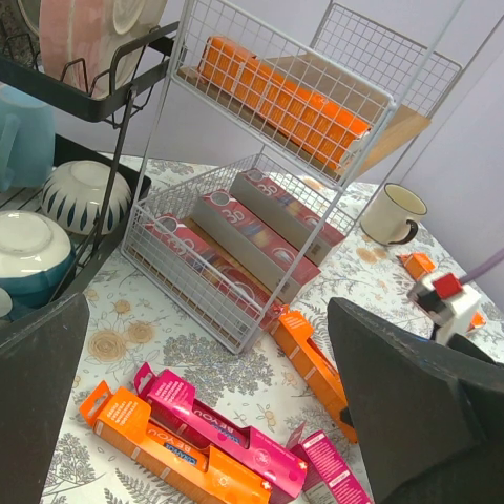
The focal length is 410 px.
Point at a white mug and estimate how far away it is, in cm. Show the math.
Pixel: (392, 217)
Opposite edges: (377, 242), (411, 191)
Span in the image = √((411 − 377)² + (242 − 191)²) = 61 px
Real span ≈ 12.0 cm
Depth = focal length × real span ÷ span in the image = 410 × 12.0 ÷ 61 = 80.7 cm
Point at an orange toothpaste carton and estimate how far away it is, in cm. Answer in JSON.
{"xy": [208, 477], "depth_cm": 33.7}
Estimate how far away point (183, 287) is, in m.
0.489
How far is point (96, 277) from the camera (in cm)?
48.8
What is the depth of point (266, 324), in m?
0.451
